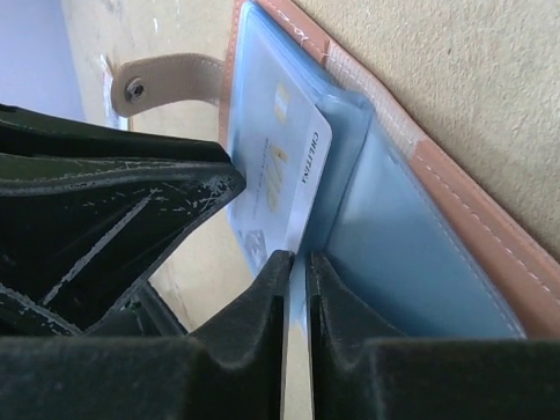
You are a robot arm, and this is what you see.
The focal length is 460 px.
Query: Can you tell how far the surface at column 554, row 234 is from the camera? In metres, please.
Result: The camera is 0.081 metres from the surface at column 554, row 234.
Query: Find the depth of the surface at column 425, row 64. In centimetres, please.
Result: That's 9.9 centimetres.
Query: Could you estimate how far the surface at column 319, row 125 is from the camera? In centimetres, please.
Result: Maybe 11.6 centimetres.
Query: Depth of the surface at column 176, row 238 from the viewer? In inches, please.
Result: About 6.7 inches from the camera.
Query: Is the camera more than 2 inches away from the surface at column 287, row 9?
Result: yes
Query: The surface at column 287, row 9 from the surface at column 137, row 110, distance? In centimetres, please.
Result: My estimate is 7.6 centimetres.
